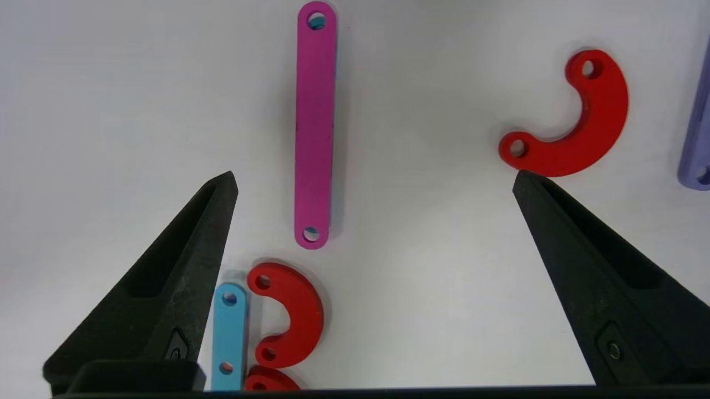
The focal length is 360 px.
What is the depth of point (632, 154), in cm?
18.9
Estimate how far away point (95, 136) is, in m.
0.22
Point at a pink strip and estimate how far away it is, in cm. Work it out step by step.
Position in the image: (317, 39)
Endpoints: (296, 125), (333, 125)
Size in pixels = 333 - 296 = 37 px
Real size ≈ 2.0 cm
Distance from the camera = focal length · real size / size in pixels = 360 · 2.0 / 37 = 19.5 cm
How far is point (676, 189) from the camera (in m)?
0.19
